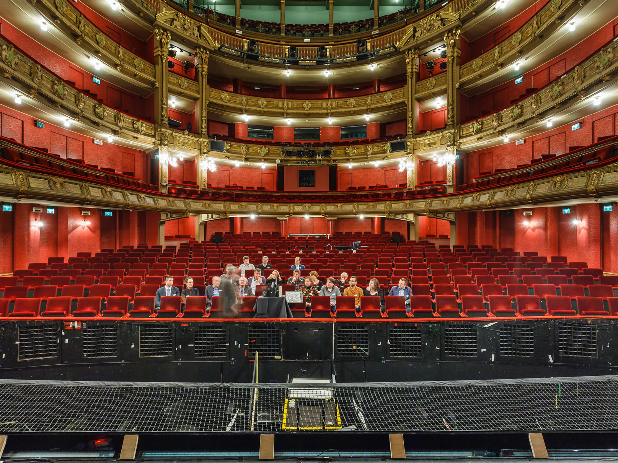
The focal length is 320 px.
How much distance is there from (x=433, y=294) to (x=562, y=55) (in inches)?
492

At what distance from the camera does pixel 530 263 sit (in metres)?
8.44

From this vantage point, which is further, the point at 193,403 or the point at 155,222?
the point at 155,222

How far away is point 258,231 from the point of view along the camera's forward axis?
1969 cm

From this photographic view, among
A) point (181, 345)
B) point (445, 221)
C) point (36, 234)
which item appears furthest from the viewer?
point (445, 221)

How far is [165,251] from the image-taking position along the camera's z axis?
1100cm

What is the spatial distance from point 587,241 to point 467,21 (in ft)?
38.4

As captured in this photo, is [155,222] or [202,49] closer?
[155,222]

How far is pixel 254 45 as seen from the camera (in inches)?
731

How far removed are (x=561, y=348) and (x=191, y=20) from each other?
20332mm

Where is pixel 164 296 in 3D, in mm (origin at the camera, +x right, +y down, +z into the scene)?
(-2388, 1067, 5274)

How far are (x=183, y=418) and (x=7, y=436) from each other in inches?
40.6

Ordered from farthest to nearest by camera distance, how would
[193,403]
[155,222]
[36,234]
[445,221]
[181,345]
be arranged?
[445,221] > [155,222] > [36,234] > [181,345] > [193,403]

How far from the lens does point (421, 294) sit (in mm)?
5886

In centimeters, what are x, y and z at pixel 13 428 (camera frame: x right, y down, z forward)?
(-189, 126, 204)

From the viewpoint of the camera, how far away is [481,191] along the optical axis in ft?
39.4

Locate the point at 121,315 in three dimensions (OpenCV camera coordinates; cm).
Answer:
(-293, 132, 501)

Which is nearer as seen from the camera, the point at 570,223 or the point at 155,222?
the point at 570,223

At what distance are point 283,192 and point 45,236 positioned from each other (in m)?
10.9

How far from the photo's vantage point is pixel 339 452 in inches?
80.5

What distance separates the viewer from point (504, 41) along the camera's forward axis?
1354cm

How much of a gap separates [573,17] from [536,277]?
31.1ft

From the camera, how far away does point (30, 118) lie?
1135cm
